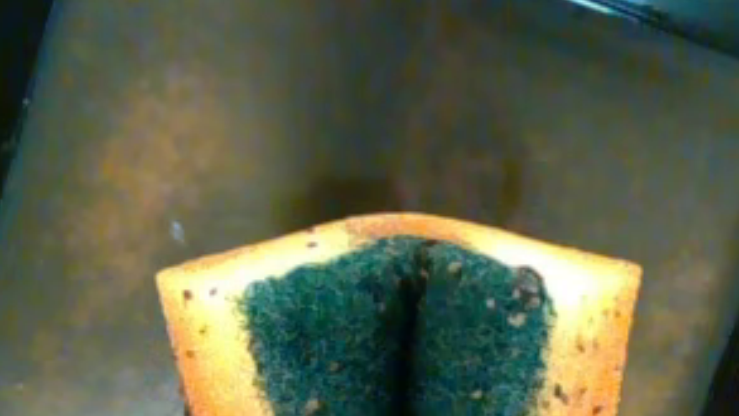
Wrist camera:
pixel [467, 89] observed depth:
19.4 centimeters
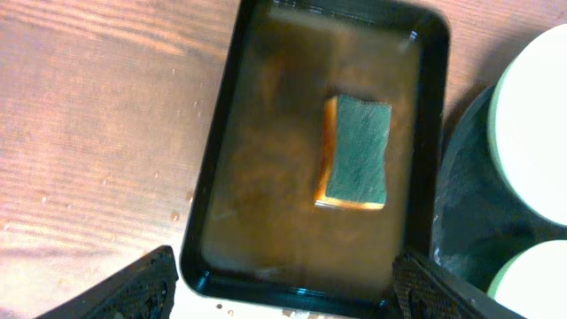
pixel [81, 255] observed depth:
22.8 centimeters
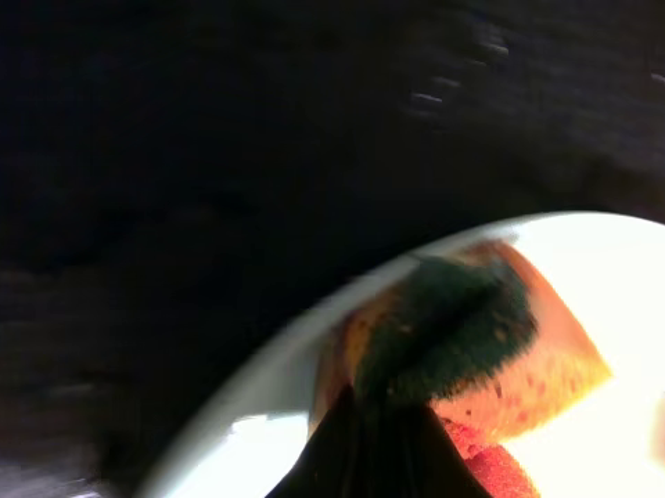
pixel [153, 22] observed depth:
7.6 centimeters
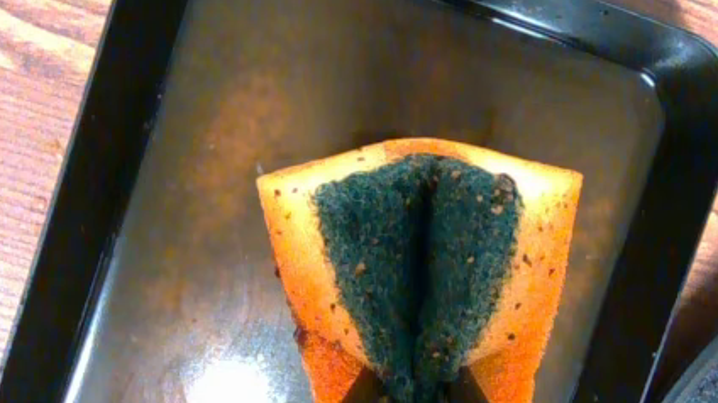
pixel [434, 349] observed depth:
8.1 centimeters
